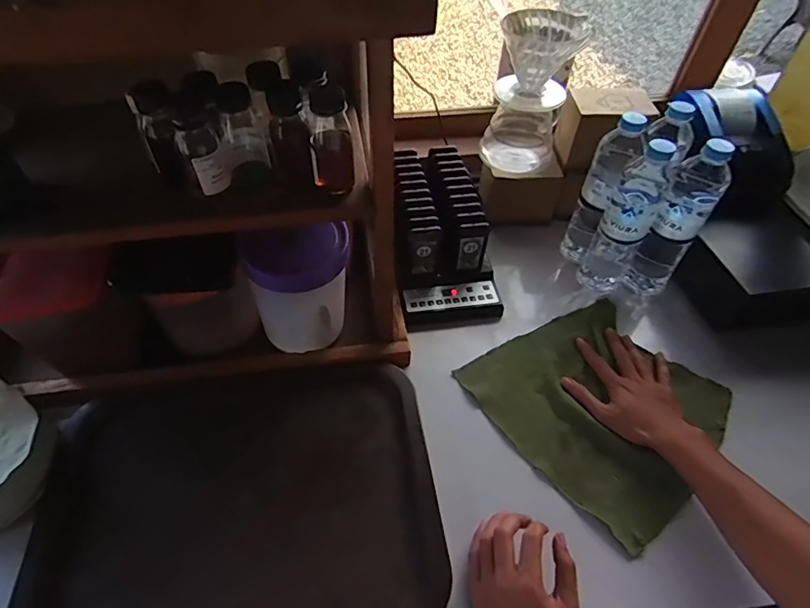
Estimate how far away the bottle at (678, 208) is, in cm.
66.4
